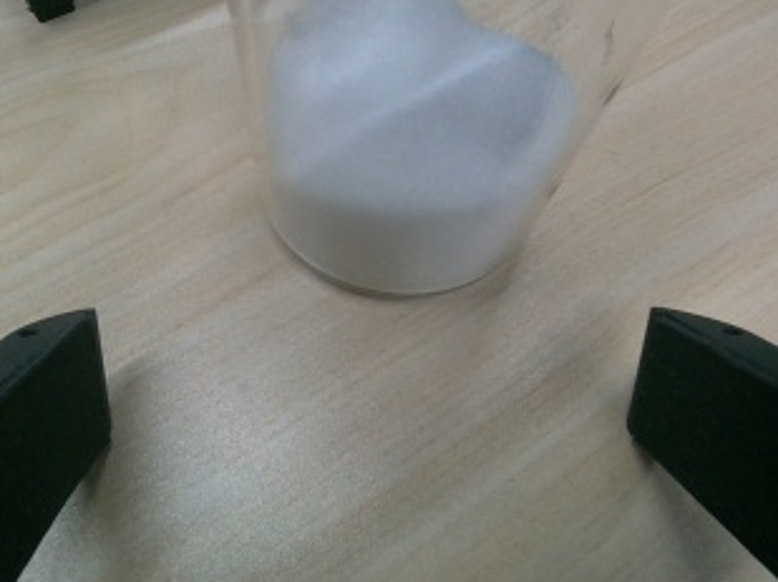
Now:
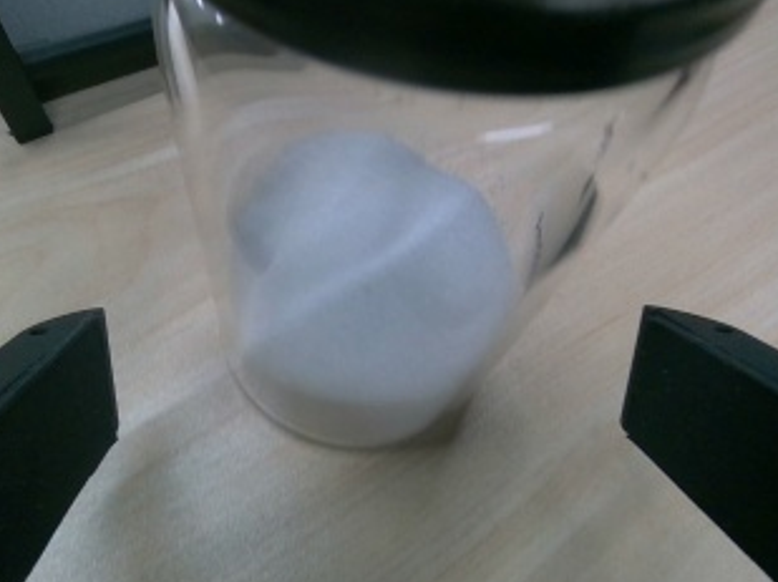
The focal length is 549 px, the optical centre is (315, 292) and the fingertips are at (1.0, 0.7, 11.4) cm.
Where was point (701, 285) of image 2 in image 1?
[773, 140]
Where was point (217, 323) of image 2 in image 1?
[256, 182]
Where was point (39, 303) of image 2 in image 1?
[67, 170]
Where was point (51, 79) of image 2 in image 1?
out of view
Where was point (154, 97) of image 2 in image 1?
out of view
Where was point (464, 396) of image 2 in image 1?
[515, 247]
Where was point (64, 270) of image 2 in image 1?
[91, 139]
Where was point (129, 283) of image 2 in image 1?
[159, 149]
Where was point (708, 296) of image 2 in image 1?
out of view
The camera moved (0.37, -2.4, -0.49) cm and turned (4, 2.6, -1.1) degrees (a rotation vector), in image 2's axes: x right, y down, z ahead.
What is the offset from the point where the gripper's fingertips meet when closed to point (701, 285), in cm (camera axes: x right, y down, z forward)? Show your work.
Same point in image 1: (773, 140)
Lens distortion: small
Corrected for the turn = (773, 140) rotated by (-4, -2.6, 1.1) degrees = (728, 193)
Shift in y = 193 - 285 = -92 px
Pixels from centre = 193 - 292 = -99 px
Depth = (focal length * move down - pixels from centre * move ahead) / shift = (549 * (-2.4) - (-99) * (-0.49)) / (-92) = (-1317.6 - 48.51) / (-92) = -1366.11 / (-92) = 14.8 cm
Right of the camera = (x - centre x) * depth / focal length = (701 - 315) * 14.8 / 549 = 10.4 cm
Down from the camera = (y - centre y) * depth / focal length = (285 - 292) * 14.8 / 549 = -0.2 cm
Offset = (right, down, depth) - fingertips = (10.4, -0.2, 14.8) - (1.0, 0.7, 11.4) = (9.4, -0.9, 3.4) cm
Between the fingers? no
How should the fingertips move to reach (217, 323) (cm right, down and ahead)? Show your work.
Same point in image 1: (256, 182)
Lens distortion: small
Corrected for the turn = (256, 182) rotated by (-4, -2.6, 1.1) degrees = (233, 220)
Shift in y = 220 - 323 = -103 px
Pixels from centre = 220 - 292 = -72 px
Depth = (focal length * move down - pixels from centre * move ahead) / shift = (549 * (-2.4) - (-72) * (-0.49)) / (-103) = (-1317.6 - 35.28) / (-103) = -1352.88 / (-103) = 13.1 cm
Right of the camera = (x - centre x) * depth / focal length = (217 - 315) * 13.1 / 549 = -2.3 cm
Down from the camera = (y - centre y) * depth / focal length = (323 - 292) * 13.1 / 549 = 0.7 cm
Offset = (right, down, depth) - fingertips = (-2.3, 0.7, 13.1) - (1.0, 0.7, 11.4) = (-3.3, 0.0, 1.7) cm
Between the fingers? no
